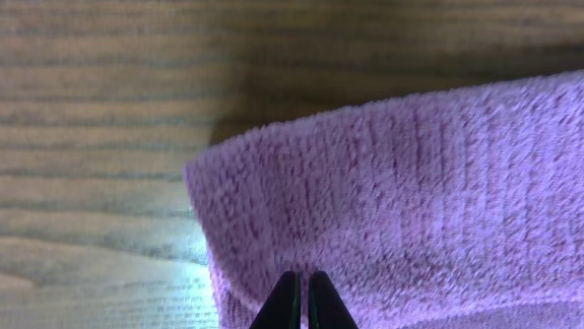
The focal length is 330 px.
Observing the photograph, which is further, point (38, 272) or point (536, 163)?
point (38, 272)

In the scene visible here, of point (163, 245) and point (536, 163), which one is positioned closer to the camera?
point (536, 163)

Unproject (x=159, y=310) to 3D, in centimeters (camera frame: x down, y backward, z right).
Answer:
(6.0, -13.5, -5.4)

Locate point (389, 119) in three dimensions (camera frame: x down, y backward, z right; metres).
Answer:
(-0.015, -0.106, 0.032)

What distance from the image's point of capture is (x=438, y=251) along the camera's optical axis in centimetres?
11.5

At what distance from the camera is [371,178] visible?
0.357 feet

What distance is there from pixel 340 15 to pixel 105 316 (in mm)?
150

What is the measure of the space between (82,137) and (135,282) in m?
0.06

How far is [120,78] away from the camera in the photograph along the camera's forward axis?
0.12m

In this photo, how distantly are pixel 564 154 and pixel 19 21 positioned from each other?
19.4cm

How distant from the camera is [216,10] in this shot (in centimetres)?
11.7

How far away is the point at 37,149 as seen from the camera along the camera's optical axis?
0.12 m

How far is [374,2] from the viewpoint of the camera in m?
0.12

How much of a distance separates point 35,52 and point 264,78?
8.1 cm

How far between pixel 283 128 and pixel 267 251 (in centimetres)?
4.2

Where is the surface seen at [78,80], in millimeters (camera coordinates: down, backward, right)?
(-30, -121, -77)

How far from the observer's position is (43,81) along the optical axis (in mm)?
121

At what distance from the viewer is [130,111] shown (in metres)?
0.12

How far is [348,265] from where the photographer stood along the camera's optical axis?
0.11 metres

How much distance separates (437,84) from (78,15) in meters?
0.13
